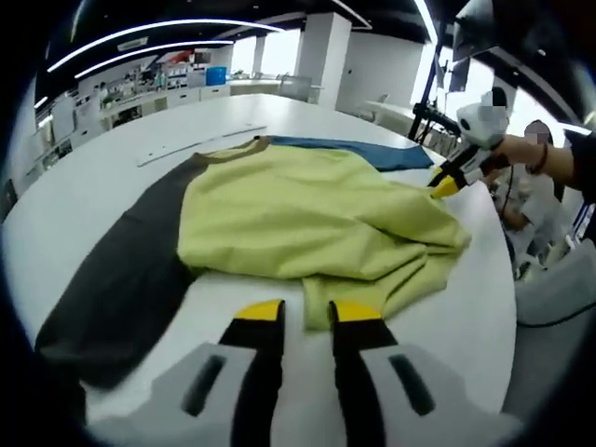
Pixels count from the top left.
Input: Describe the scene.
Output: A yellow-green shirt with dark grey and blue sleeves lies spread on a white table, with a gripper in the foreground. Another gripper with a yellow tip reaches the cloth from the right. Behind it is a bright room with work benches, windows and strip lights.
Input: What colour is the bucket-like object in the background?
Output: Blue
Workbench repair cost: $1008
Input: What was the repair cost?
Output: $1008
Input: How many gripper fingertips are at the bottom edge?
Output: Two
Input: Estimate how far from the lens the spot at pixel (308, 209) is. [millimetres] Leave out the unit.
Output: 169
